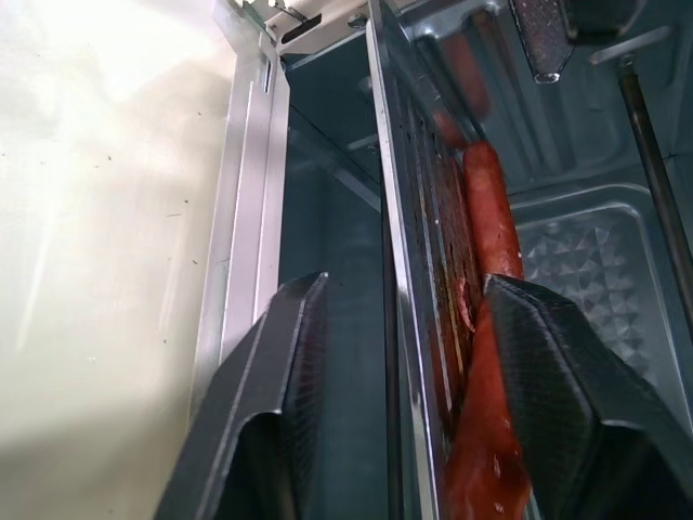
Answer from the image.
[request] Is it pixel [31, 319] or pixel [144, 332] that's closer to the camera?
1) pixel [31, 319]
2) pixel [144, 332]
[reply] 1
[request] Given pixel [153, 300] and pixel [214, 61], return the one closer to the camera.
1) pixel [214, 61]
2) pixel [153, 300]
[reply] 2
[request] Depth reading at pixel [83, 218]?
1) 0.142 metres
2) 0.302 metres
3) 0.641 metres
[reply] 1
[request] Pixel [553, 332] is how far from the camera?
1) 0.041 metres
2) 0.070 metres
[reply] 2
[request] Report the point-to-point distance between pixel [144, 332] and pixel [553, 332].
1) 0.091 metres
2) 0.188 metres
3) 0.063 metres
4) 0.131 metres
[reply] 4
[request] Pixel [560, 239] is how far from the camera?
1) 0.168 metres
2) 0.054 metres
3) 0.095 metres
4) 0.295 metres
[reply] 4
